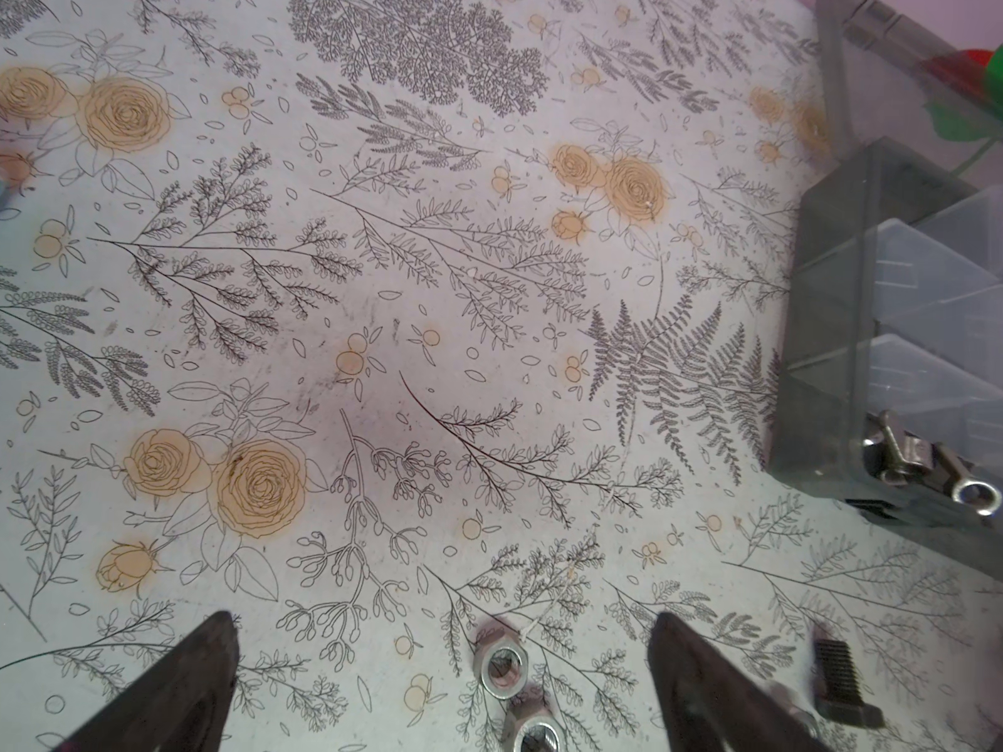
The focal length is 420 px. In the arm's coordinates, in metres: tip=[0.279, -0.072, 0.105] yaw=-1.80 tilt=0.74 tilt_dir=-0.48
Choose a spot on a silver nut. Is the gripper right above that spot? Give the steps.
Silver nut: pixel (502, 677)
Spot straight below the gripper: (393, 572)
Gap right in the image ≈ 0.049 m
Gap up in the image ≈ -0.043 m
Image right, in the arm's axes = (cos(yaw), sin(yaw)) = (cos(-1.80), sin(-1.80)) = (-0.227, -0.974)
Image up, in the arm's axes = (-sin(yaw), cos(yaw)) = (0.974, -0.227)
Move = gap right × image right + gap up × image up = 0.049 × (-0.227, -0.974) + (-0.043) × (0.974, -0.227) = (-0.053, -0.038) m
New position = tip + move = (0.279, -0.072) + (-0.053, -0.038) = (0.226, -0.110) m
Length of the move = √((-0.053)² + (-0.038)²) = 0.065 m
Lined up (within 0.02 m)? 0.065 ≥ 0.02, so no
